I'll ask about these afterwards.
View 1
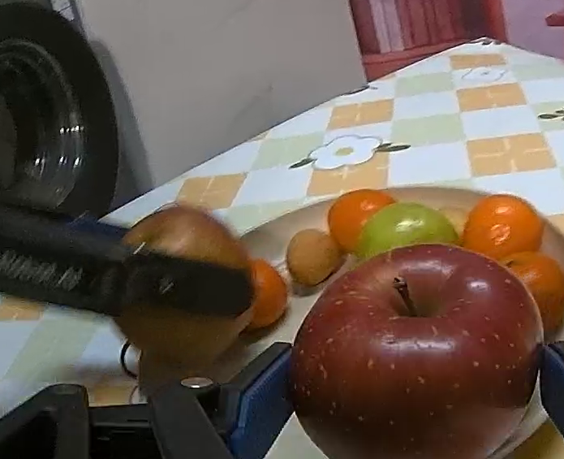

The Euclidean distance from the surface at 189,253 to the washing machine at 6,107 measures 43.0 inches.
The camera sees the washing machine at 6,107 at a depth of 44.5 inches.
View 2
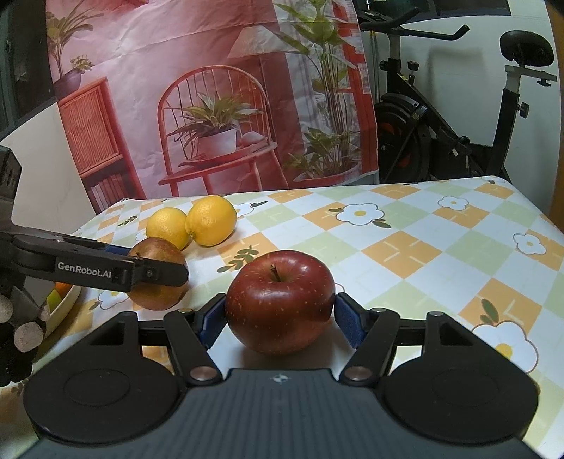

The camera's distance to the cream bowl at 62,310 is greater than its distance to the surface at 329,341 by 2.0 inches.
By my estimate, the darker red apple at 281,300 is 4.5 inches from the camera.
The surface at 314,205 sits 13.7 inches from the camera.
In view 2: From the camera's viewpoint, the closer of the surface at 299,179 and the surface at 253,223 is the surface at 253,223.
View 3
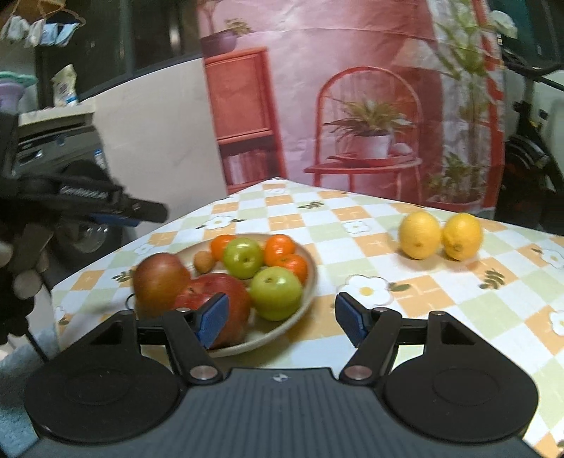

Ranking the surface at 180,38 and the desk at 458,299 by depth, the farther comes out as the surface at 180,38.
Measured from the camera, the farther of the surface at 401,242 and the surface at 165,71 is the surface at 165,71.
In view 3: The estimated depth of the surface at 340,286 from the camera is 10.5 inches.
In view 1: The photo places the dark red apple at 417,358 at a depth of 4.4 inches.
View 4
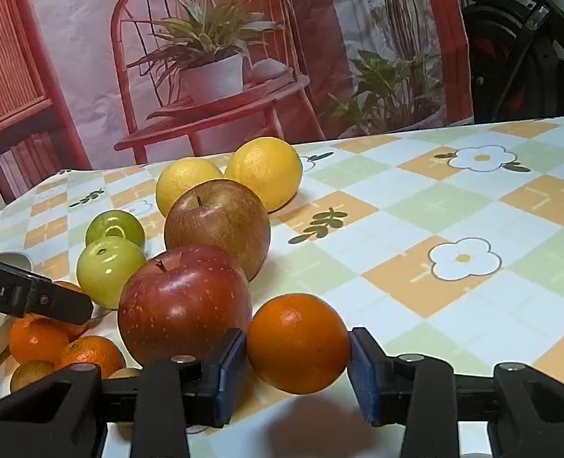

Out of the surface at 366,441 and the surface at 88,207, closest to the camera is the surface at 366,441.
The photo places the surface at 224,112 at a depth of 39.2 inches.
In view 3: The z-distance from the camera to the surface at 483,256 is 10.3 inches.
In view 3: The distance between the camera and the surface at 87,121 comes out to 37.1 inches.
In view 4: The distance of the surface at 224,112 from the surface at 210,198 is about 30.5 inches.
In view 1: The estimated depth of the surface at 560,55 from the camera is 30.7 inches.
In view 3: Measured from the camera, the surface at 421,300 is 8.8 inches away.
